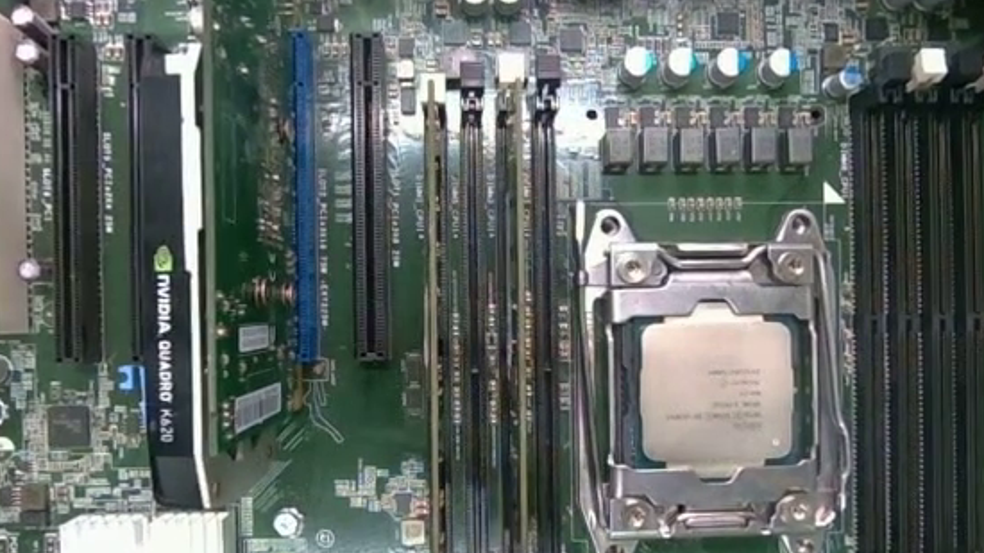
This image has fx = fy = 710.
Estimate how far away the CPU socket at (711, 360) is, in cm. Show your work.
Physical size ≈ 8.3 cm
Edge pixels: (711, 242), (711, 535)
Size in the image = 535 - 242 = 293 px
Depth = focal length × physical size / size in the image = 710 × 8.3 / 293 = 20.1 cm
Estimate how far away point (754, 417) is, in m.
0.198
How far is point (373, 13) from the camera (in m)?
0.201
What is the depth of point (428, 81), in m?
0.178
